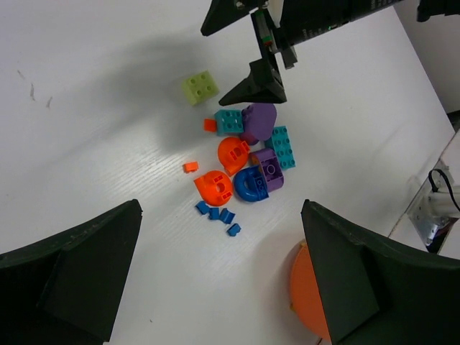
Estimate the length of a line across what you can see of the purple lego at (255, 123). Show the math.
Real size: about 4.5 cm
Edges: (243, 122), (274, 125)
Size in pixels = sqrt((274 - 243)^2 + (125 - 122)^2) = 31 px
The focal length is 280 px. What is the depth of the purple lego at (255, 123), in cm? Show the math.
Depth = focal length * real size / size in pixels = 280 * 4.5 / 31 = 40.6 cm
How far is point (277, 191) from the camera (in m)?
0.418
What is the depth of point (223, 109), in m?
0.394
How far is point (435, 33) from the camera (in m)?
0.687
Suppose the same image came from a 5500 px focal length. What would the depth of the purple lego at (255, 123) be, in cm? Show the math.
Depth = focal length * real size / size in pixels = 5500 * 4.5 / 31 = 798.4 cm
